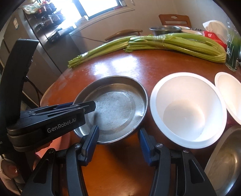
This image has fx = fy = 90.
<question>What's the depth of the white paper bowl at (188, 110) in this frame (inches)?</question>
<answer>Around 4.8 in.</answer>
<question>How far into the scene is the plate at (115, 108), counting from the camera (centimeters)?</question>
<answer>About 16.2 cm from the camera.</answer>
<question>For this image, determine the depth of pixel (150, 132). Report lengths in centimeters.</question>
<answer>Pixel (150, 132) sits about 13.4 cm away.</answer>
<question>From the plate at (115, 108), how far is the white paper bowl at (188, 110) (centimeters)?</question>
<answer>Best guess: 12.7 cm.</answer>
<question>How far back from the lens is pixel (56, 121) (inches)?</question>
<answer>Close to 2.5 in.</answer>
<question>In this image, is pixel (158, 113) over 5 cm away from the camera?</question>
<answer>Yes</answer>
